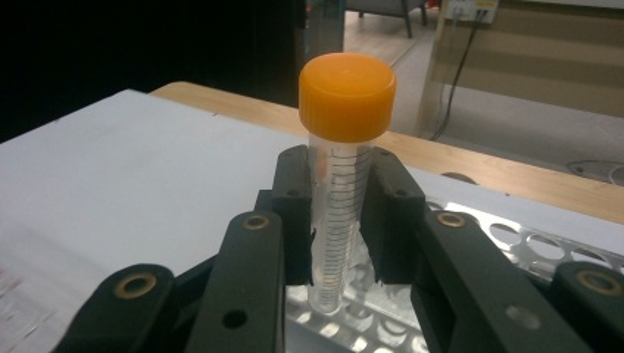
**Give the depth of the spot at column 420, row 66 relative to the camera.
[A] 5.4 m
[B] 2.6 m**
[B]

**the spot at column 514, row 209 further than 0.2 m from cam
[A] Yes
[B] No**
[A]

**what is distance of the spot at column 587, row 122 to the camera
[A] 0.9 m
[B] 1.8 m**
[B]

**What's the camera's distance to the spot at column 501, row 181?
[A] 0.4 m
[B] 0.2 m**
[A]

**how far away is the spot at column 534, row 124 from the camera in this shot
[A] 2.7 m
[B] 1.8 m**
[B]

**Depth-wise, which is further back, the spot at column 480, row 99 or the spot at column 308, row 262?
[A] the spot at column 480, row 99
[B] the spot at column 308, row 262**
[A]

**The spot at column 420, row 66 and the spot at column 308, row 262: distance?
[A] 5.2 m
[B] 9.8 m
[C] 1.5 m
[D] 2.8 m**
[D]

